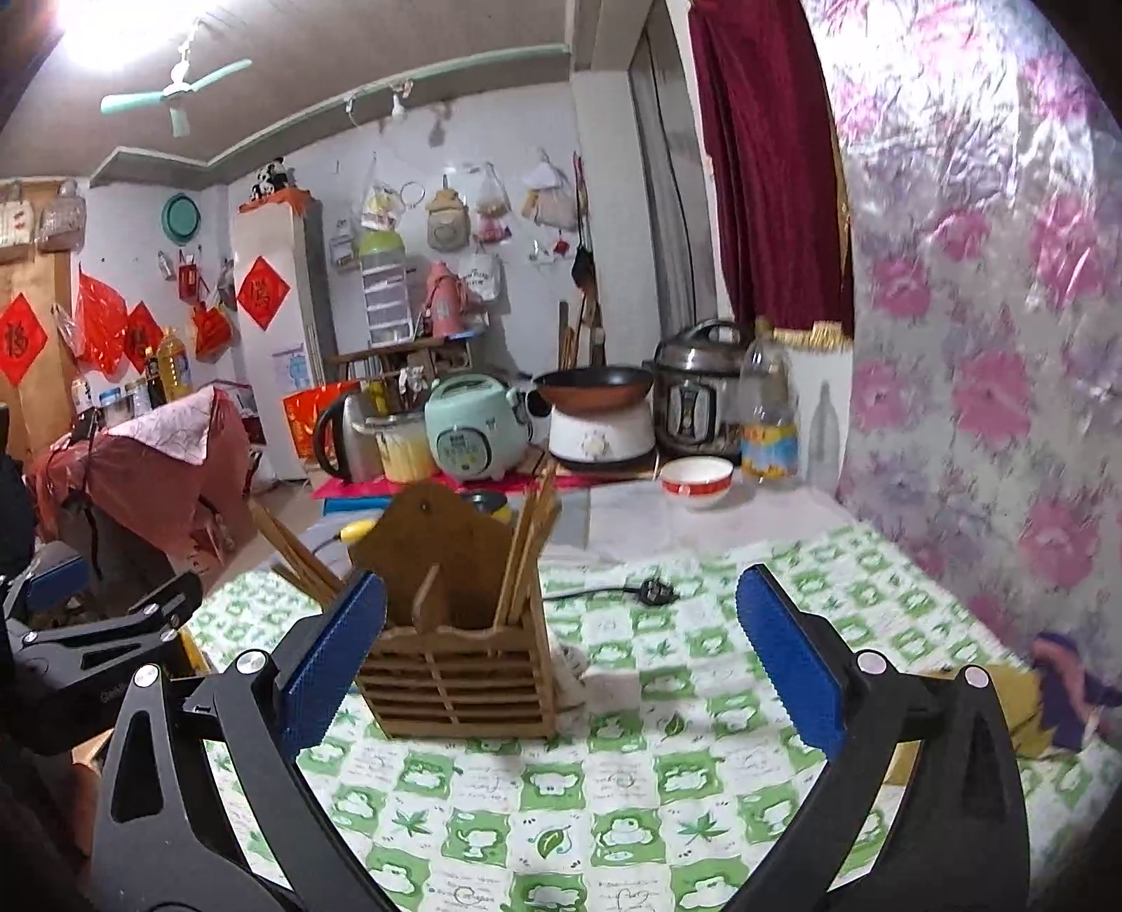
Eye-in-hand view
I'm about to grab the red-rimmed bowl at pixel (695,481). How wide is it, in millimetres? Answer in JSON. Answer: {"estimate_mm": 115}
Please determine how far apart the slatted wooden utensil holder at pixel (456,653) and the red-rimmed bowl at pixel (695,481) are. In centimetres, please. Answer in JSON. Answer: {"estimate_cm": 48.0}
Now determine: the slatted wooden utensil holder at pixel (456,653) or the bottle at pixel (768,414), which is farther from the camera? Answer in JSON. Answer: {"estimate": "bottle"}
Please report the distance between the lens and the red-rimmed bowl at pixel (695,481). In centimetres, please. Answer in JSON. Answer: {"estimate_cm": 63.8}
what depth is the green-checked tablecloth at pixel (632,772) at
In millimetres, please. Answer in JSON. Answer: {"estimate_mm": 232}
